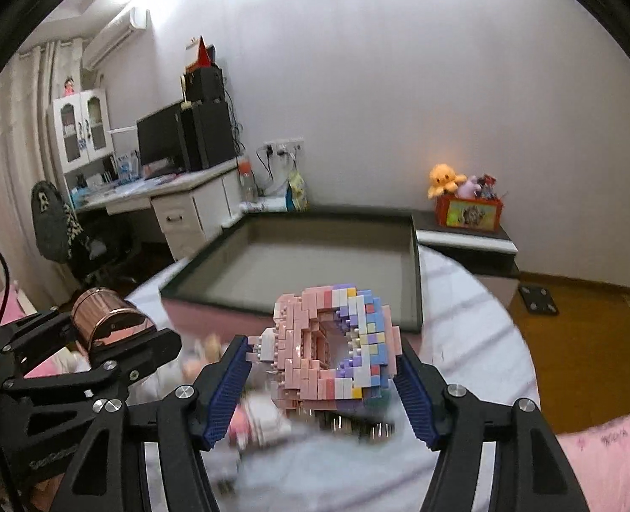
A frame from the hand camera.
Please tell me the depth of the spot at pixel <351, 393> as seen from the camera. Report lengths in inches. Approximately 3.2 in
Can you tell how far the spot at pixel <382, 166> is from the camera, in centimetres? Approximately 129.9 cm
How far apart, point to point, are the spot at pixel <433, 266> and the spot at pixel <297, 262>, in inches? Approximately 7.8 in
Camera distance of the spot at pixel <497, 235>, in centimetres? Approximately 103.9 cm
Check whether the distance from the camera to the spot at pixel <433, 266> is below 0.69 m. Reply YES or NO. YES
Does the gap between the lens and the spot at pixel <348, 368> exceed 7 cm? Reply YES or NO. YES
